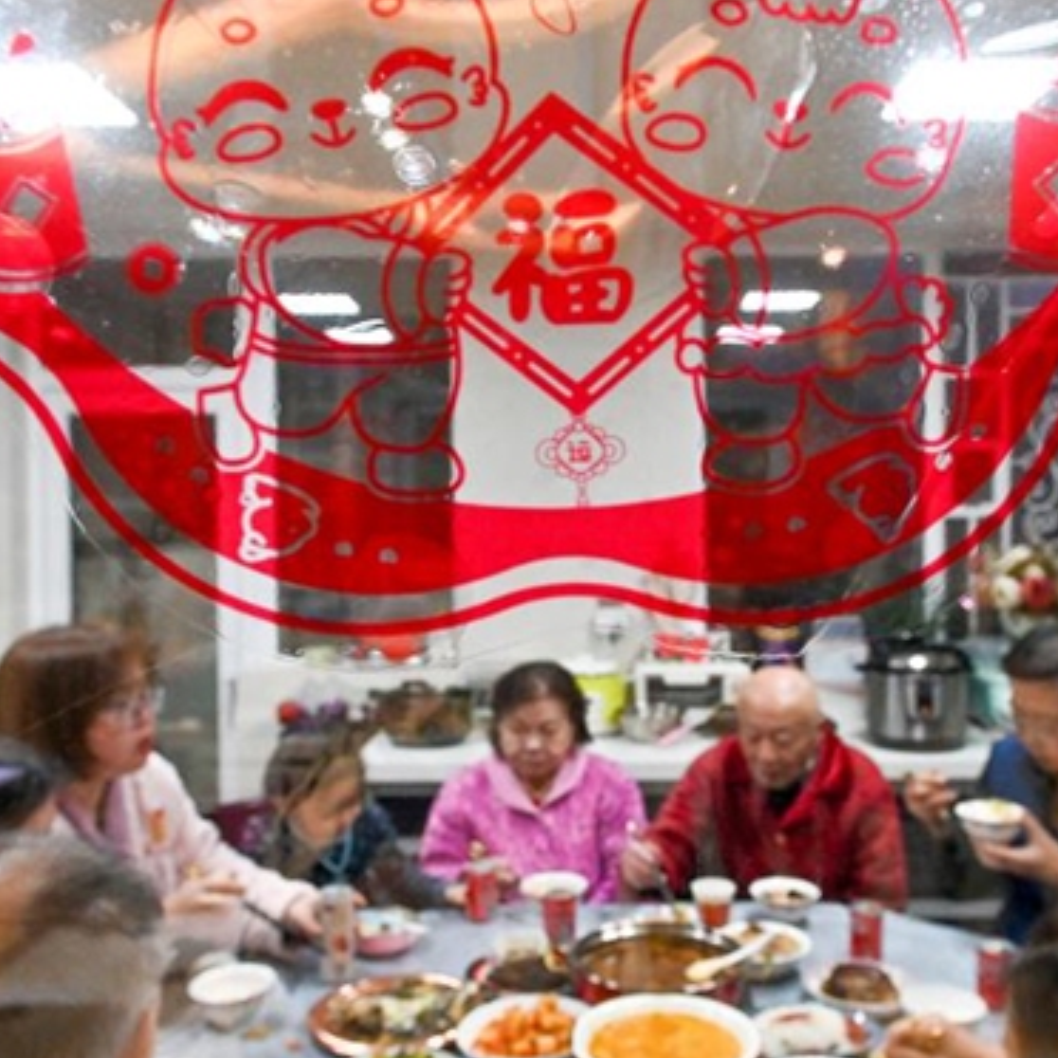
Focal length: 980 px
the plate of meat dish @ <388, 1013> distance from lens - 112 centimetres
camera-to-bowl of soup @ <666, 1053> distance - 109 centimetres
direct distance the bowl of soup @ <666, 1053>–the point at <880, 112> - 100 centimetres
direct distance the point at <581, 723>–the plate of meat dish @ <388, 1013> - 43 centimetres
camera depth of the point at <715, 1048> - 108 centimetres
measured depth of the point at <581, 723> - 98 centimetres
